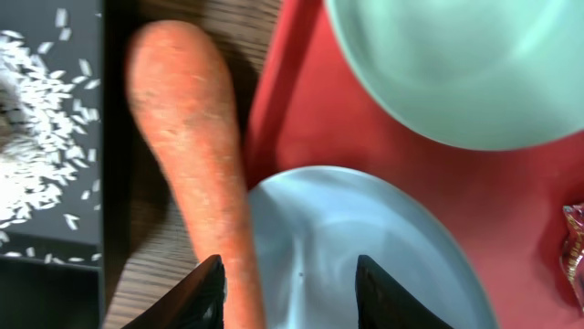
1. If the gripper wants to line up with the carrot at column 179, row 79, which way should it move laterally?
left
2. Which way does the carrot at column 179, row 79 need to move relative to the camera to reach the red-and-silver wrapper at column 568, row 265, farther or closer?
farther
3. right or left: gripper position relative to the red-and-silver wrapper at column 568, row 265 in the photo?
left
